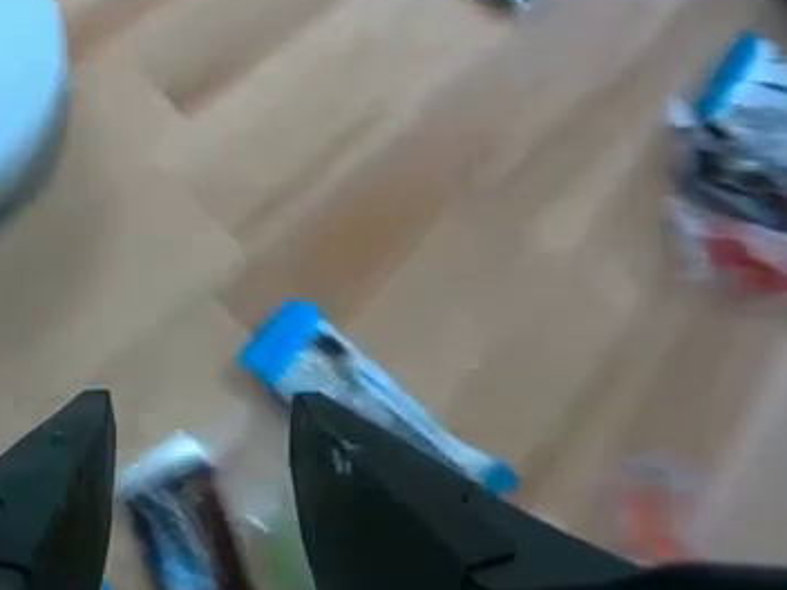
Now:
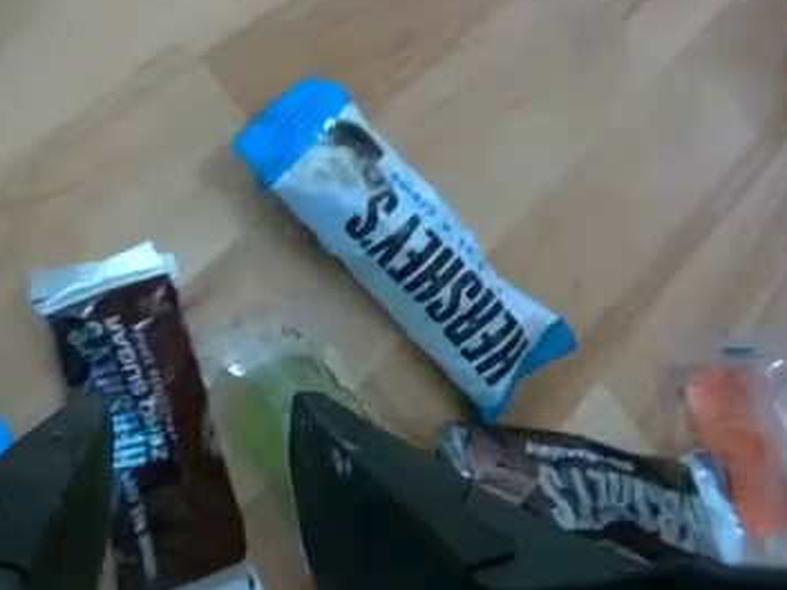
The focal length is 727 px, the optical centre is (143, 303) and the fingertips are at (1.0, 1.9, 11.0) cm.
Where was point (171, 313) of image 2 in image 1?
[209, 489]
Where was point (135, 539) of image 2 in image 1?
out of view
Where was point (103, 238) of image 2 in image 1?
[156, 433]
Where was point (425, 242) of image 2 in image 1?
[389, 418]
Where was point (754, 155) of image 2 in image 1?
[644, 311]
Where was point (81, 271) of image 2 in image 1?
[142, 458]
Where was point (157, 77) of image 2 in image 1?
[183, 311]
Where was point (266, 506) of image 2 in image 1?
out of view
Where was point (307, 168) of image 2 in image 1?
[296, 369]
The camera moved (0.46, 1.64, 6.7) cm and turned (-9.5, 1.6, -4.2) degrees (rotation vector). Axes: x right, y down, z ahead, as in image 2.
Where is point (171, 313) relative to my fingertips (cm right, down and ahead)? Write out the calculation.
Same point in image 1: (209, 489)
Lens distortion: small
Without the rotation = (209, 489) rotated by (9.5, -1.6, 4.2) degrees = (178, 368)
Parallax in y = 368 − 313 = 55 px
Pixels from centre = 368 − 303 = 65 px
Depth = (focal length × move down − pixels from centre × move ahead) ÷ parallax = (727 × 1.64 − 65 × 6.7) ÷ 55 = (1192.28 − 435.5) ÷ 55 = 756.78 ÷ 55 = 13.8 cm
Right of the camera = (x − centre x) × depth ÷ focal length = (171 − 143) × 13.8 ÷ 727 = 0.5 cm
Down from the camera = (y − centre y) × depth ÷ focal length = (313 − 303) × 13.8 ÷ 727 = 0.2 cm
Offset = (right, down, depth) − fingertips = (0.5, 0.2, 13.8) − (1.0, 1.9, 11.0) = (-0.5, -1.7, 2.8) cm
Between the fingers? no
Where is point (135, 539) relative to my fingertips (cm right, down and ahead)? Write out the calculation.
Same point in image 1: out of view, so can't triangulate
Depth ≈ 13.3 cm
Right of the camera = (x − centre x) × depth ÷ focal length = (135 − 143) × 13.3 ÷ 727 = -0.1 cm
Down from the camera = (y − centre y) × depth ÷ focal length = (539 − 303) × 13.3 ÷ 727 = 4.3 cm
Offset = (right, down, depth) − fingertips = (-0.1, 4.3, 13.3) − (1.0, 1.9, 11.0) = (-1.1, 2.4, 2.3) cm
Between the fingers? no
